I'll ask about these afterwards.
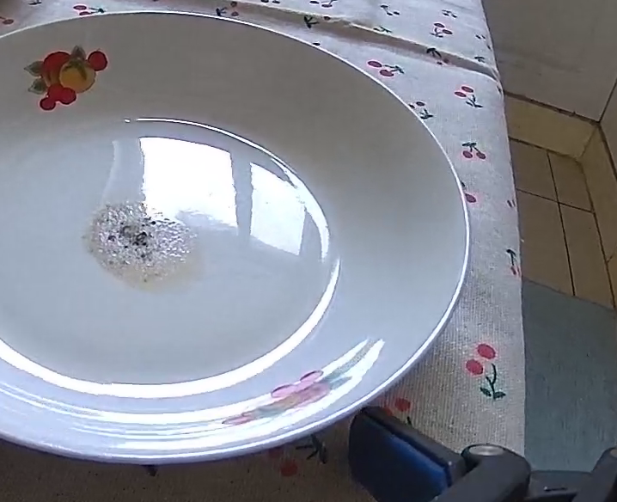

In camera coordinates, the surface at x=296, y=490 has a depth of 147 mm.
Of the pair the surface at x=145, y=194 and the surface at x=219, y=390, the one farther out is the surface at x=145, y=194.
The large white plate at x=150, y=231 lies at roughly 191 mm from the camera.
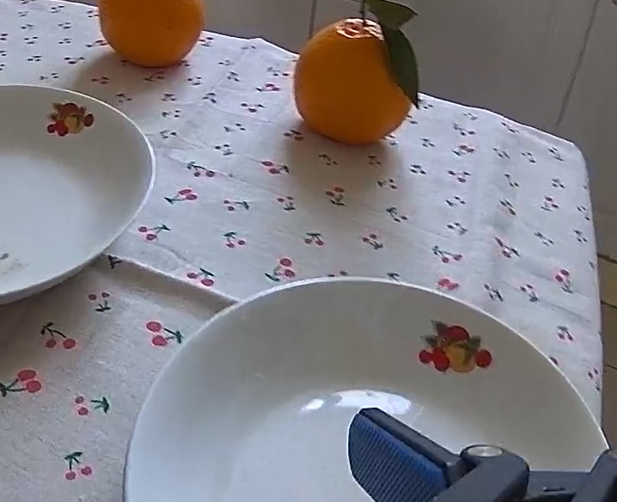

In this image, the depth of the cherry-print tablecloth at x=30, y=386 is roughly 242 mm.
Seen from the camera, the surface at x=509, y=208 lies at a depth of 413 mm.
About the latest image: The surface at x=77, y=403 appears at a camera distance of 242 mm.
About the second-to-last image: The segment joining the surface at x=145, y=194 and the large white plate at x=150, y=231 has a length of 17 mm.
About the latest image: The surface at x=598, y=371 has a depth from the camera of 319 mm.
